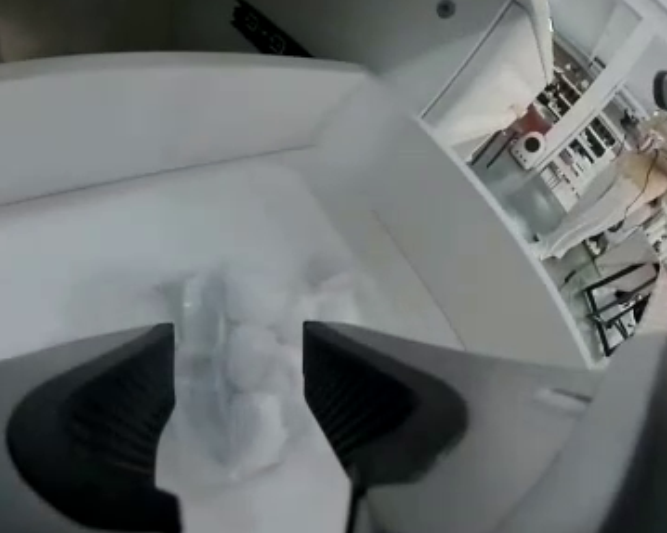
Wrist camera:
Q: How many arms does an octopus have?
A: Eight arms
Q: What's nearer the camera in this picture, pixel <335, 223> or the drawer floor at <80, 259>?
A: the drawer floor at <80, 259>
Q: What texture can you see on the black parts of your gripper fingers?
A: Ridged, with parallel ribs
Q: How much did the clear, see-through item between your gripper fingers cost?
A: I can't tell what it cost from a photo.
Q: Check which of pixel <303, 67> and pixel <353, 290> is farther from the camera.
A: pixel <353, 290>
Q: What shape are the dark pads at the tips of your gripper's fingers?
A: They are roughly wedge-shaped, with a rounded outer side and a flat inner edge.
